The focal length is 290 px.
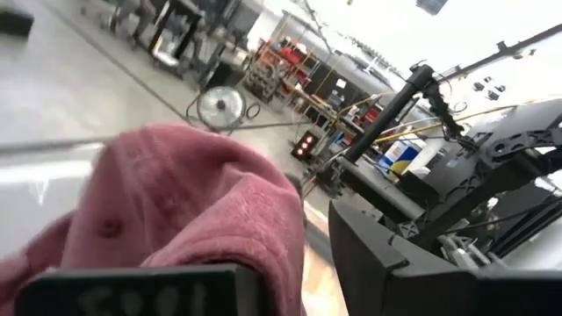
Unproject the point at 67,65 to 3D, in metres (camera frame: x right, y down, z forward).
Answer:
(-1.959, -0.865, 2.546)

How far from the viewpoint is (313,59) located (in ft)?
14.327

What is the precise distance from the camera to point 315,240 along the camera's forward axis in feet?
2.151

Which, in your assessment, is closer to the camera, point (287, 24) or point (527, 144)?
point (527, 144)

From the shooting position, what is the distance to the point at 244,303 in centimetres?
3.8

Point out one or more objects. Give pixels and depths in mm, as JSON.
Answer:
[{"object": "hat", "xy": [176, 193], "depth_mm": 139}]

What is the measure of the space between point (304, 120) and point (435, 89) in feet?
12.862

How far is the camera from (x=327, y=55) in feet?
14.086

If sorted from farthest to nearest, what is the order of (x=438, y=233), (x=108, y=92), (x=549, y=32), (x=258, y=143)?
(x=258, y=143), (x=108, y=92), (x=549, y=32), (x=438, y=233)

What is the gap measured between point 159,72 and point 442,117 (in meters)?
3.662

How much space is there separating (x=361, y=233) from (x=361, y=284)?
0.52 inches

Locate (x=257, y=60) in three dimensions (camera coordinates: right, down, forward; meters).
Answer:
(-0.406, -1.593, 4.487)

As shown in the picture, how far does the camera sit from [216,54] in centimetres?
385.3

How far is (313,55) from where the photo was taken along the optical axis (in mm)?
4343

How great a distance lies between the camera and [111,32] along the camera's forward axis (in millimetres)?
3792

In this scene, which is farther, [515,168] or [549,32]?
[549,32]

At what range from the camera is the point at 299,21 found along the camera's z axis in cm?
420.7

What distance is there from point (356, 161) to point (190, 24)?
350.1 cm
